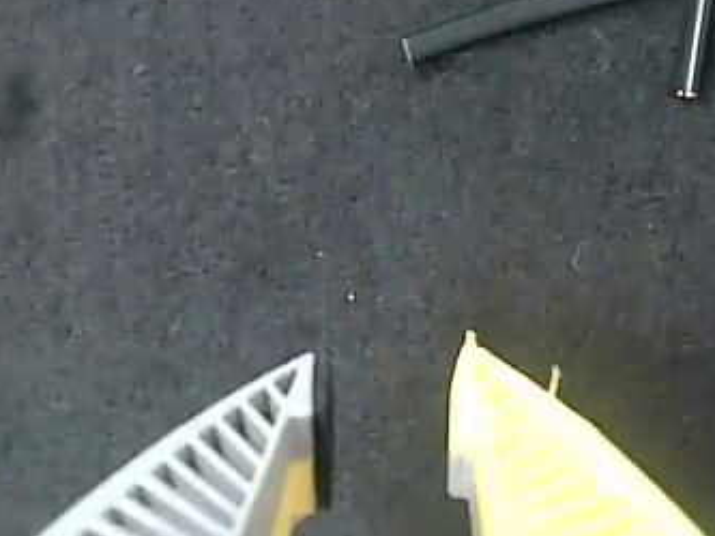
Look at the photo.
deeper of pixel (507, 502) and pixel (415, 395): Pixel (415, 395).
pixel (580, 11) observed depth: 16.7 cm.
pixel (376, 532)-to-pixel (52, 20) depth gap: 3.3 cm.
pixel (205, 82) / pixel (338, 271) distance: 4.5 cm.
pixel (338, 271) depth estimate: 16.6 cm.
depth of pixel (205, 82): 17.9 cm.
3D dist pixel (415, 395) to pixel (376, 532): 2.2 cm.
